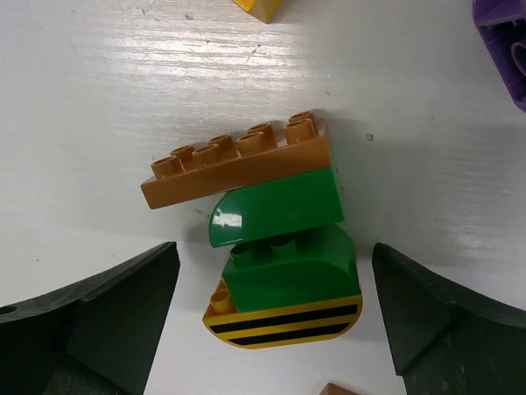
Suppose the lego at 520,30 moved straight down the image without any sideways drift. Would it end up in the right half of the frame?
Yes.
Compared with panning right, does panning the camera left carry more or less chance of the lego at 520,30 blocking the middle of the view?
Less.
